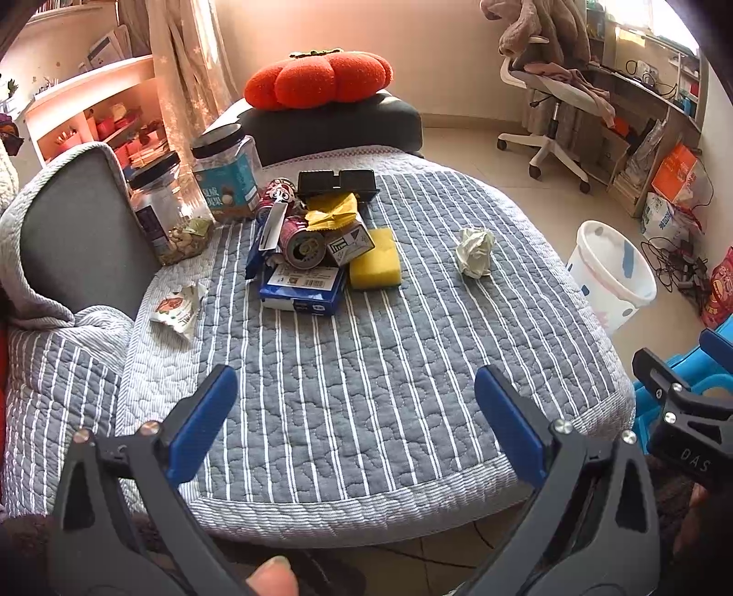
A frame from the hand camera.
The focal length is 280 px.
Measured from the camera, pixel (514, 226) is 0.406 m away.
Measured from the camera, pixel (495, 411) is 0.092 m away.
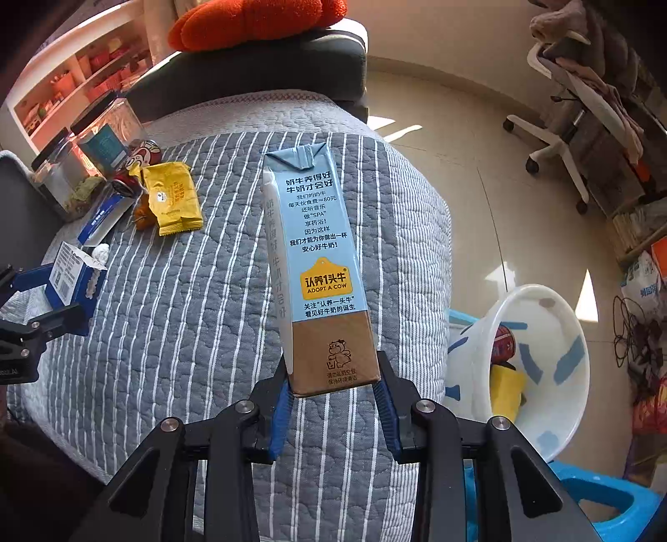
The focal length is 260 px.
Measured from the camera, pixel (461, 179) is 0.678 m away.
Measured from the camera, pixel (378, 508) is 0.165 m away.
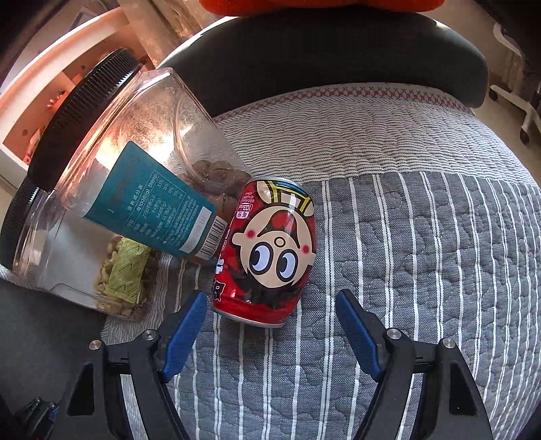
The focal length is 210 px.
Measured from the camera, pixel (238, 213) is 0.120 m away.
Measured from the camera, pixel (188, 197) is 0.098 m away.
